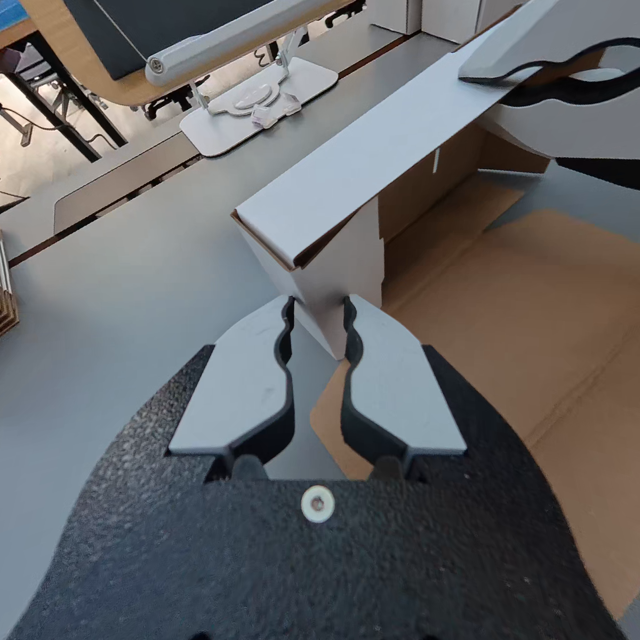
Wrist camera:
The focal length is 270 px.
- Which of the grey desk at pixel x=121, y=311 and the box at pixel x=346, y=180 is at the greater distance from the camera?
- The grey desk, I'd say.
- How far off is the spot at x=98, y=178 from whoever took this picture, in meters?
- 0.421m from the camera.
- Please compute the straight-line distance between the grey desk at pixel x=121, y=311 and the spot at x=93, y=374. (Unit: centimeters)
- Around 6.4cm, point to point.
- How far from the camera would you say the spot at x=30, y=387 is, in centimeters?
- 24.9cm.
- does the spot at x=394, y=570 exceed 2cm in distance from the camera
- Yes
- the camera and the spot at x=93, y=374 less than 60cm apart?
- Yes
